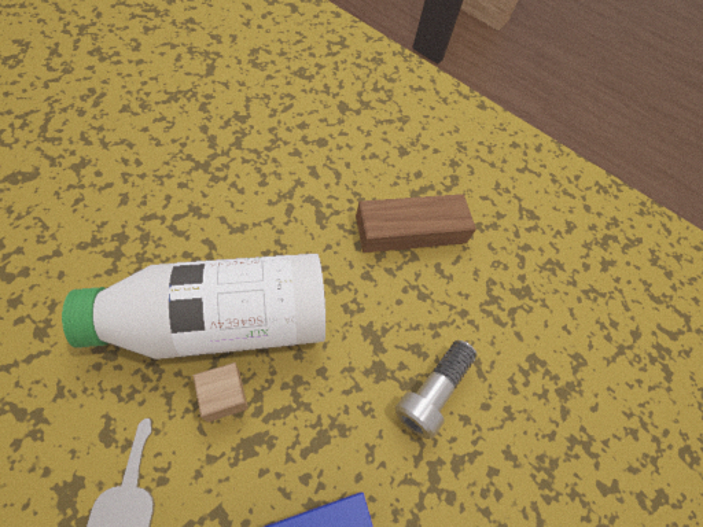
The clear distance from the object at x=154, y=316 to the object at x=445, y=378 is 5 centimeters.
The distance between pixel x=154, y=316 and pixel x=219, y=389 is 5 centimeters.
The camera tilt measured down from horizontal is 61°.
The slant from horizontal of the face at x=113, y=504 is 0°.
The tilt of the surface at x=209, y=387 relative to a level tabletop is 0°.
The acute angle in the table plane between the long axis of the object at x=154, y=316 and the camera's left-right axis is 8°.
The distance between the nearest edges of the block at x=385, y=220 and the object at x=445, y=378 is 7 centimeters.
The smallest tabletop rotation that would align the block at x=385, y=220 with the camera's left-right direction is 10°.
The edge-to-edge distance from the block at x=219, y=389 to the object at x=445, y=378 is 8 centimeters.
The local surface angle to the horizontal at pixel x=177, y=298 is 10°.
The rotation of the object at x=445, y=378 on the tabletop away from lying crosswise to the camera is 51°.
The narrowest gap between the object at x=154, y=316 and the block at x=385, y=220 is 4 centimeters.
